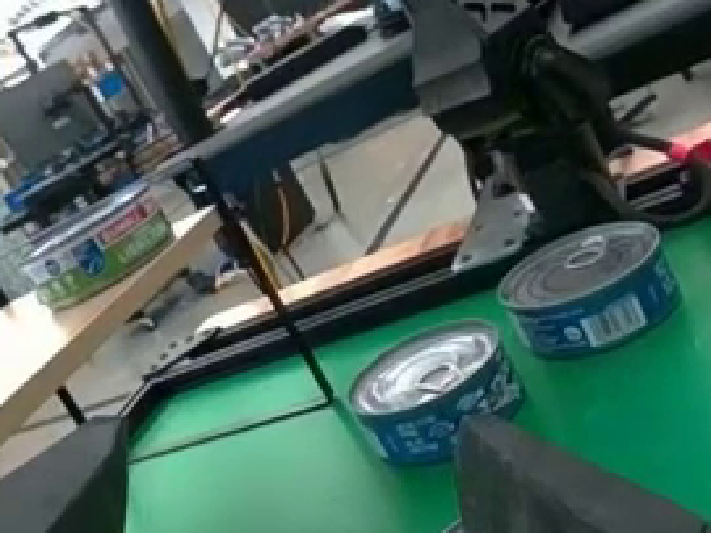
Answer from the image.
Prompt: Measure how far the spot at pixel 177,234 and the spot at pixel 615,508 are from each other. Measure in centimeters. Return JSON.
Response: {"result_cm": 41.0}

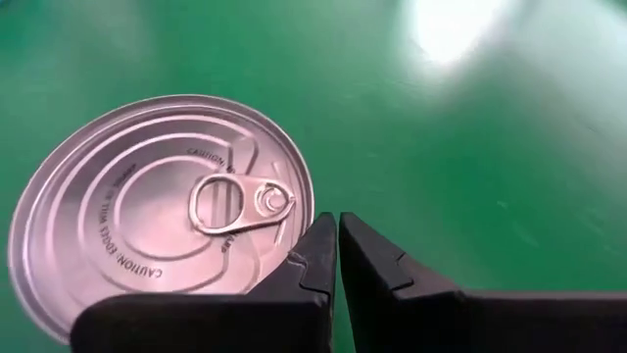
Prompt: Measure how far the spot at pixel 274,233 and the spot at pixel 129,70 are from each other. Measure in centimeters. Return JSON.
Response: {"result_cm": 12.0}

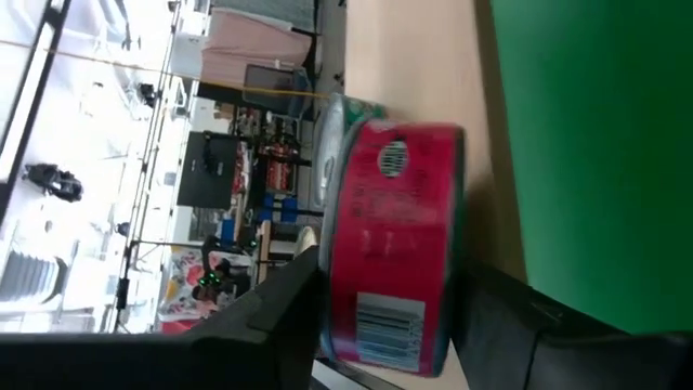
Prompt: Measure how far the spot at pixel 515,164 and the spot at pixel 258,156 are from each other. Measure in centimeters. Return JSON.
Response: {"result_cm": 299.8}

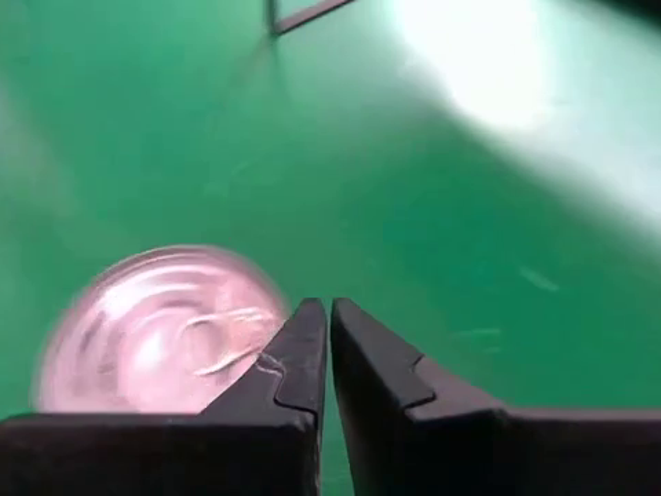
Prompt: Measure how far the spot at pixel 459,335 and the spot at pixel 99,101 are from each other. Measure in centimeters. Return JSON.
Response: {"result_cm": 24.3}

